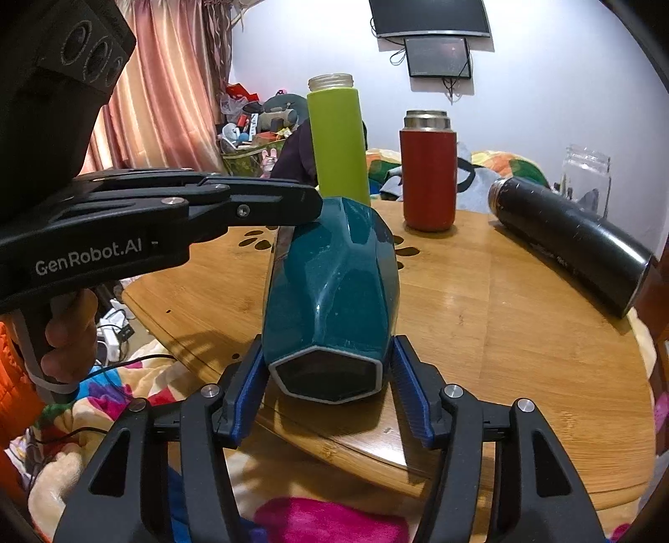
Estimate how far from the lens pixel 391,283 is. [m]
0.110 metres
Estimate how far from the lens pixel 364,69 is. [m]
1.342 metres
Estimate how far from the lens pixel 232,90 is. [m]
1.673 metres
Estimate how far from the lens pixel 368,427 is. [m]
0.101 metres
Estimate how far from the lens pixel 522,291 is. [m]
0.161 metres
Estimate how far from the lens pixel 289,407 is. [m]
0.115 metres
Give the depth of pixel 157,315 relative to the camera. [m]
0.194 metres
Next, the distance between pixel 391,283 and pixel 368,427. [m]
0.066 metres
